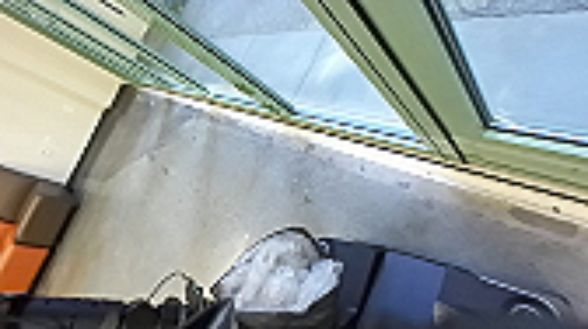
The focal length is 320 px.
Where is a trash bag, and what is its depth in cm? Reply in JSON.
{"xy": [281, 281], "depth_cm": 70.6}
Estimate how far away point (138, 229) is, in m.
2.369
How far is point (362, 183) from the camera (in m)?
1.371
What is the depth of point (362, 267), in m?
0.973
